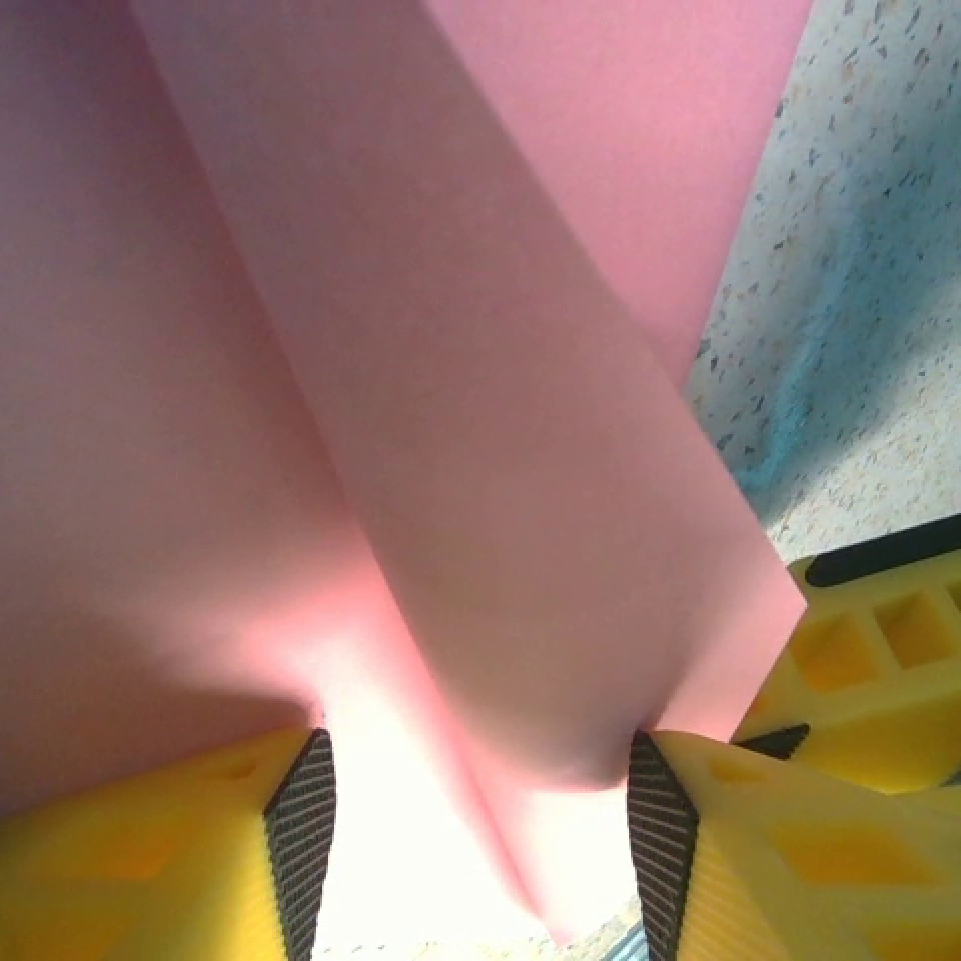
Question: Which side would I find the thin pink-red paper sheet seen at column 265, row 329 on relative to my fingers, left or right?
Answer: left

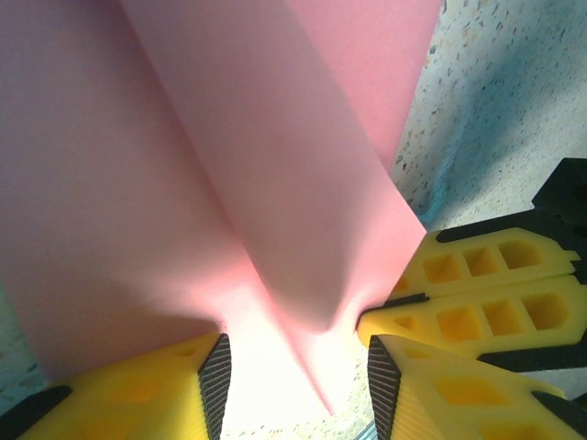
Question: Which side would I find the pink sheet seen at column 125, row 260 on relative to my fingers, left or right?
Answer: left

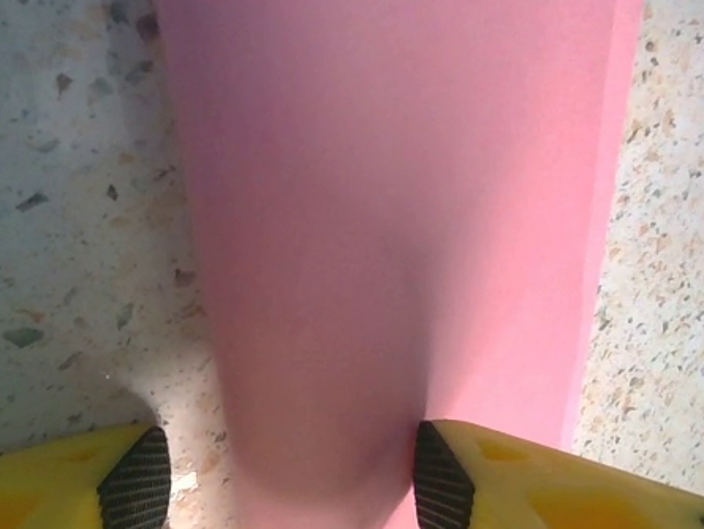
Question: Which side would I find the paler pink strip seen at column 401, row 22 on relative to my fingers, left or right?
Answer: right

